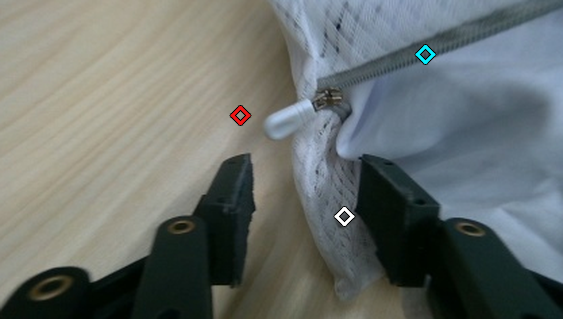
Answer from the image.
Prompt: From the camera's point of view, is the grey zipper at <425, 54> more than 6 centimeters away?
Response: yes

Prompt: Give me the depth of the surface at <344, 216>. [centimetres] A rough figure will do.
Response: 10 centimeters

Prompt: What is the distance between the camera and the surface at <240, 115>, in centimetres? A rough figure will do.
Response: 15 centimeters

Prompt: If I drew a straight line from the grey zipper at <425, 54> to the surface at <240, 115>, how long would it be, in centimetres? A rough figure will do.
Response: 9 centimeters

